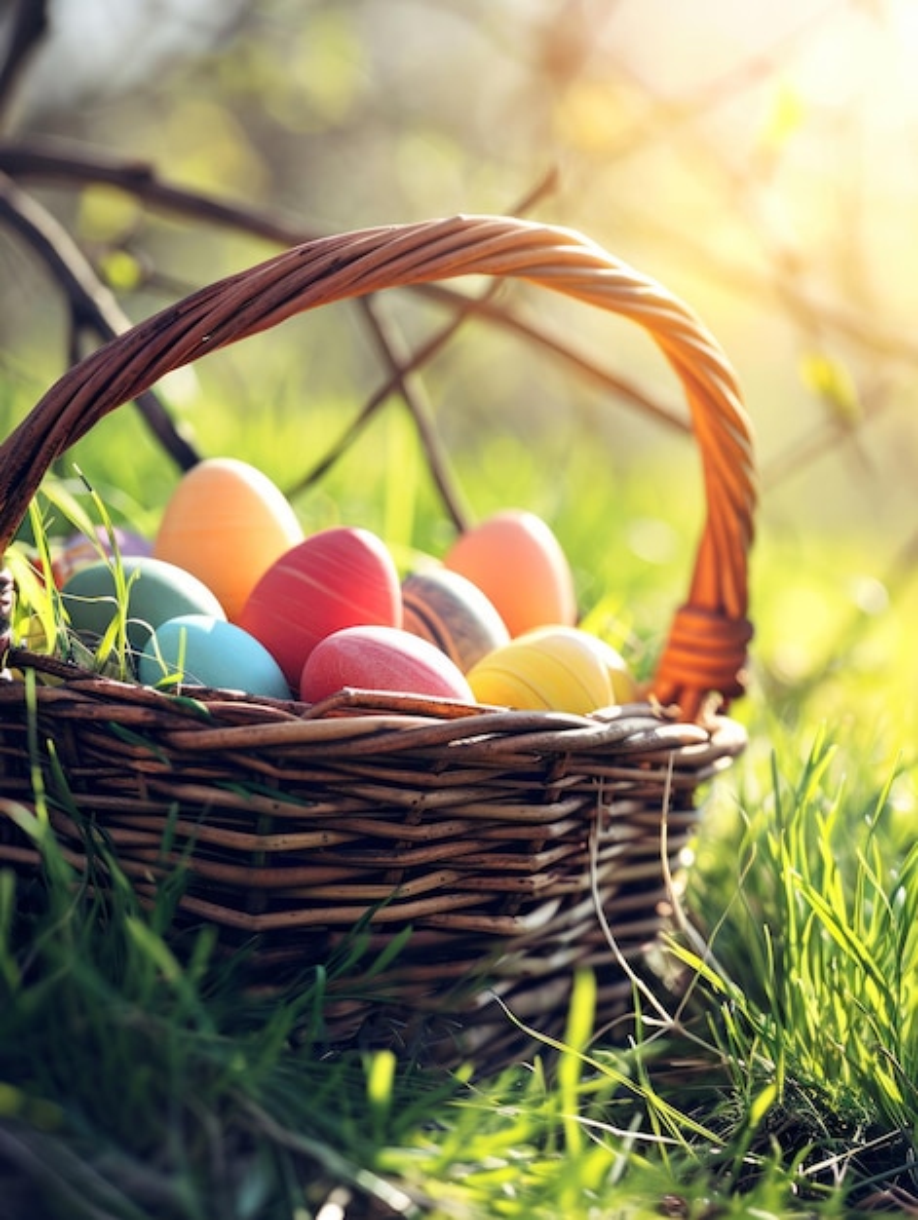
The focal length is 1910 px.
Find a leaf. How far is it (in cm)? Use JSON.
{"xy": [833, 386], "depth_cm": 88.2}
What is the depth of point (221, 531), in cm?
71.1
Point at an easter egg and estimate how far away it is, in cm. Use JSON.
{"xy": [381, 665], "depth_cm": 62.8}
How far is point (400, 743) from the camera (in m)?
0.566
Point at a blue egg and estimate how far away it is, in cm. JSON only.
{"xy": [143, 597], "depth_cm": 65.5}
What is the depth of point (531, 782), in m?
0.600
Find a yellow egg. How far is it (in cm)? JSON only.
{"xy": [227, 529], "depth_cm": 71.1}
